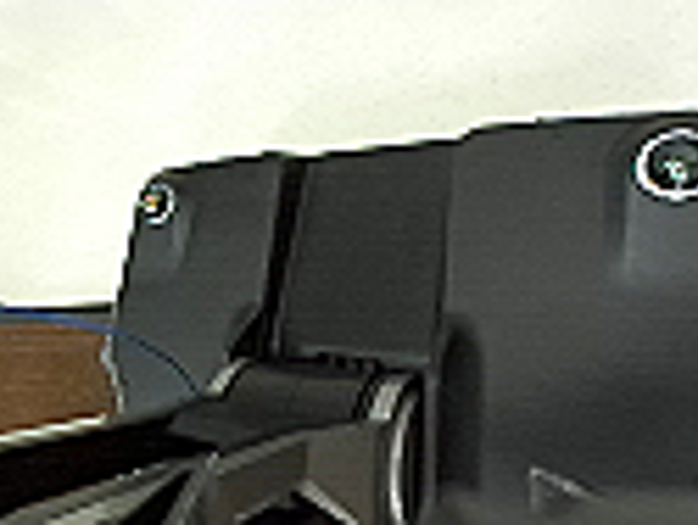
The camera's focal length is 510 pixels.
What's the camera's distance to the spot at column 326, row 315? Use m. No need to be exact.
Approximately 0.54 m
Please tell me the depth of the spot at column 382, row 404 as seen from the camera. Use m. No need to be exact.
Approximately 0.37 m
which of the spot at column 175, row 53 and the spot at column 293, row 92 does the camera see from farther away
The spot at column 175, row 53
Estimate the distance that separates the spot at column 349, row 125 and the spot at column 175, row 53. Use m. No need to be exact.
Approximately 0.46 m
